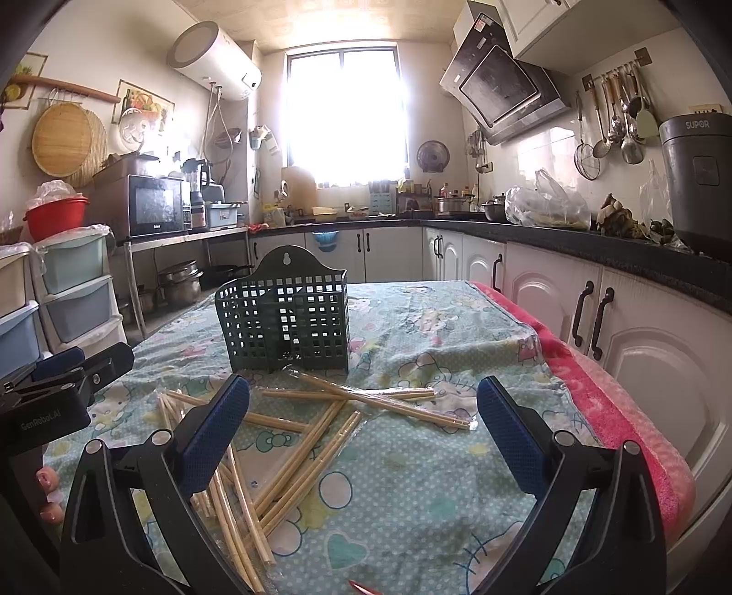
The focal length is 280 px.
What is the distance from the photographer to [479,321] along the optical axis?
0.48 meters

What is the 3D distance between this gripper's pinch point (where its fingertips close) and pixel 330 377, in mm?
232

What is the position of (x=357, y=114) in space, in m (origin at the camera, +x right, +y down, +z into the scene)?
(-0.063, -1.763, 2.231)

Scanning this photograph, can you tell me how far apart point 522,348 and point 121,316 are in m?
1.22

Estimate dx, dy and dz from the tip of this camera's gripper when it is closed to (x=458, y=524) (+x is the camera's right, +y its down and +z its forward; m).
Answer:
(0.062, 0.113, 0.006)

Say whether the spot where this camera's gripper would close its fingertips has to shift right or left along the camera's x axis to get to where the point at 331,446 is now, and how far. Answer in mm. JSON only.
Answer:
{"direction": "left", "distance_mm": 30}

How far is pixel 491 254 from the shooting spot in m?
0.83

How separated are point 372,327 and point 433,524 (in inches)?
14.64

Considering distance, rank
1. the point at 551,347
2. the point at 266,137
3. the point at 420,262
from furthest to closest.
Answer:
the point at 266,137 → the point at 420,262 → the point at 551,347

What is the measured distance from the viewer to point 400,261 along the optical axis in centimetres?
194.5

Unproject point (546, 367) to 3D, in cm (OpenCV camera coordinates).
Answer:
(24.6, 8.9, 31.2)

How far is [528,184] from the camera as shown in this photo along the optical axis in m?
1.32

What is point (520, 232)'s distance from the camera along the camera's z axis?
1.924 ft

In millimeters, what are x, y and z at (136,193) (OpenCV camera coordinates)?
(-906, -427, 782)

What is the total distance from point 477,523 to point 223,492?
190mm

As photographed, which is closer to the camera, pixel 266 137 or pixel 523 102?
pixel 523 102

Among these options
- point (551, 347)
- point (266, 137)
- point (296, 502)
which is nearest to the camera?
point (296, 502)

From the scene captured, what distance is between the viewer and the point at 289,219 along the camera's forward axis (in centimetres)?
220.9

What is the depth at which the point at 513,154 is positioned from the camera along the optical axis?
4.671ft

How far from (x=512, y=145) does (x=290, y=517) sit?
1.96 meters

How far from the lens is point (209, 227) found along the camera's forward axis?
1.48 m

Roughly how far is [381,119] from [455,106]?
72.4 cm

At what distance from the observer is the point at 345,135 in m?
2.29

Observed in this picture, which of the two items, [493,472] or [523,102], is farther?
[523,102]

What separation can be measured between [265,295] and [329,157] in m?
2.37

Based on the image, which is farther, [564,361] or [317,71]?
[317,71]

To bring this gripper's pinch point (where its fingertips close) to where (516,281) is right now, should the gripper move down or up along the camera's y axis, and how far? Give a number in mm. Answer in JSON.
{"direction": "up", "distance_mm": 89}
